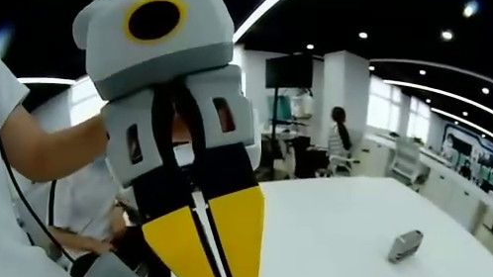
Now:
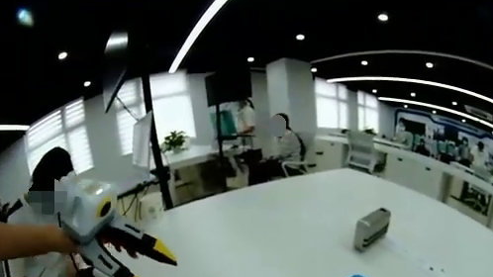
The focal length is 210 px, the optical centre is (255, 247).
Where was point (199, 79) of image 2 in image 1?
[259, 59]
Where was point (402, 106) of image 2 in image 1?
[453, 122]
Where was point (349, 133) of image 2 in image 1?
[398, 138]
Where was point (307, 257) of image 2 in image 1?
[352, 258]
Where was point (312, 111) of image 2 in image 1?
[364, 108]
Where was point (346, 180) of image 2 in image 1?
[390, 192]
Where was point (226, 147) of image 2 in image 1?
[278, 130]
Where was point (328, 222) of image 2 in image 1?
[371, 230]
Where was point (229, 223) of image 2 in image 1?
[287, 212]
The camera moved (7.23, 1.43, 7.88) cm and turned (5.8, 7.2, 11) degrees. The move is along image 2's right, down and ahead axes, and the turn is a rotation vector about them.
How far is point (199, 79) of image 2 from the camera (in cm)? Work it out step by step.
In image 1: (259, 59)
Lens distortion: too large to triangulate
Estimated depth ~ 306.4 cm
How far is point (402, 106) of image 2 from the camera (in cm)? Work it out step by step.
In image 1: (453, 122)
Lens distortion: too large to triangulate
Estimated depth ~ 412.4 cm
